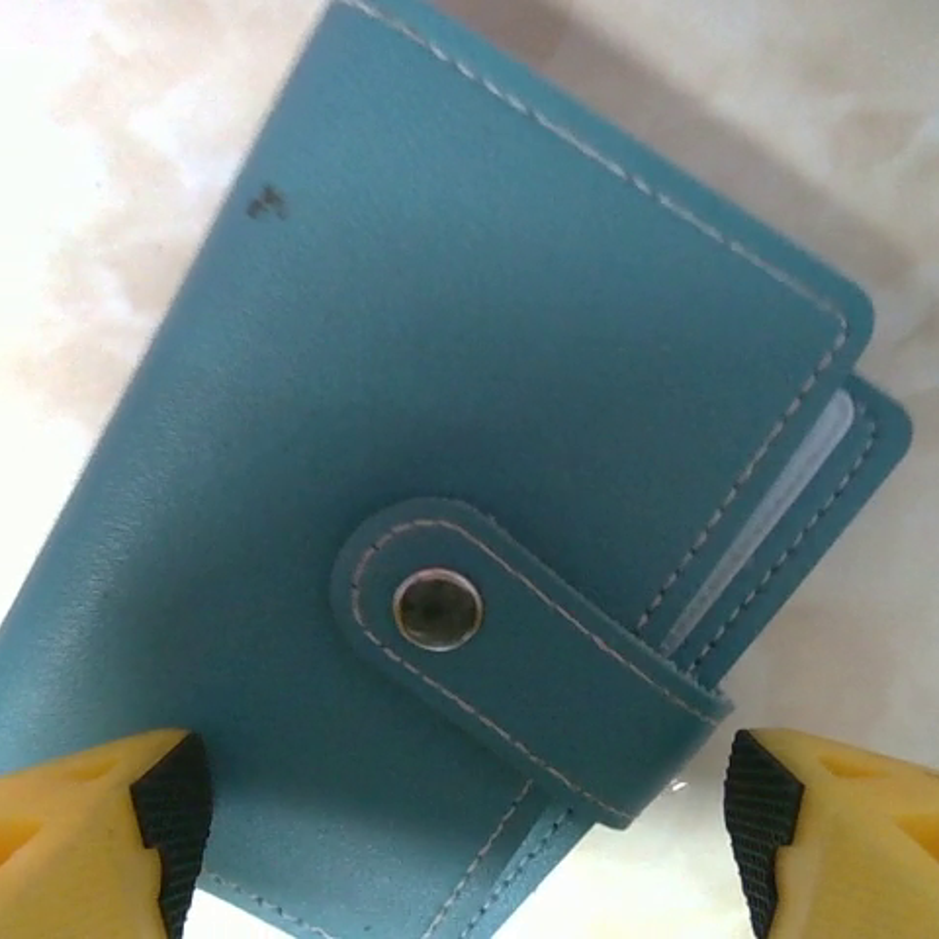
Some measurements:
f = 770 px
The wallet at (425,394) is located 5 centimetres from the end effector's fingertips.
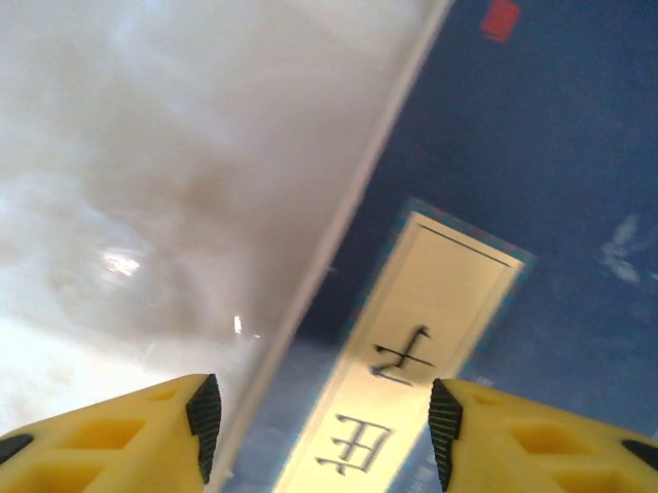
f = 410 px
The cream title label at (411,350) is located 3 centimetres from the end effector's fingertips.
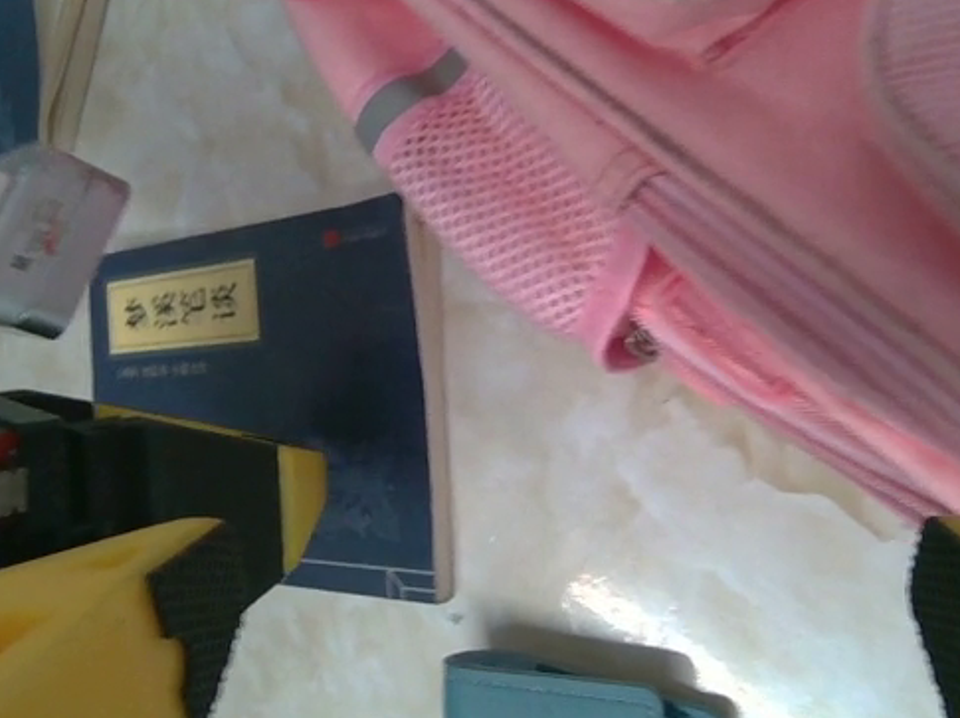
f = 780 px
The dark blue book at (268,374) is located 23 centimetres from the end effector's fingertips.
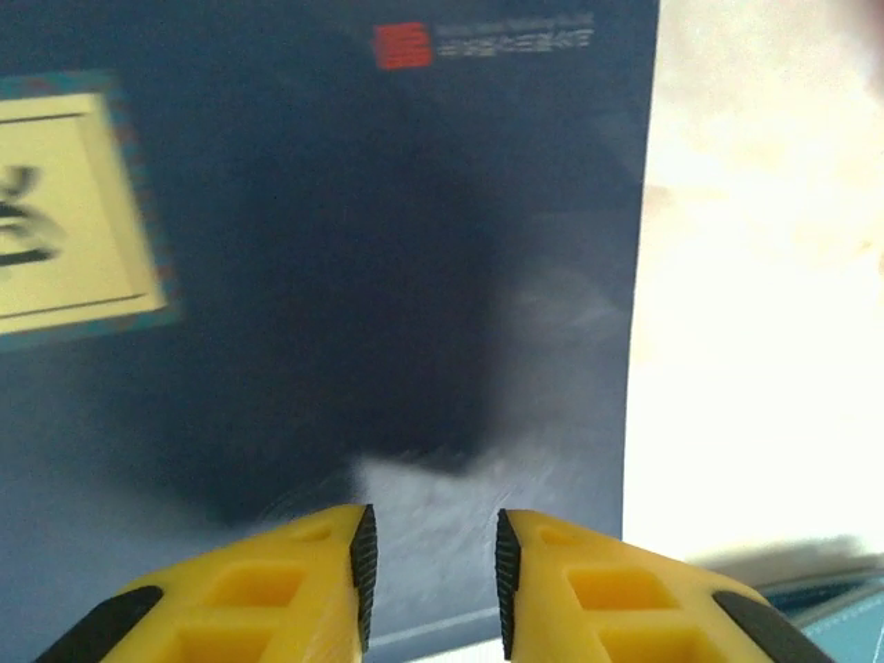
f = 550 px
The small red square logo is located 8 centimetres from the end effector's fingertips.
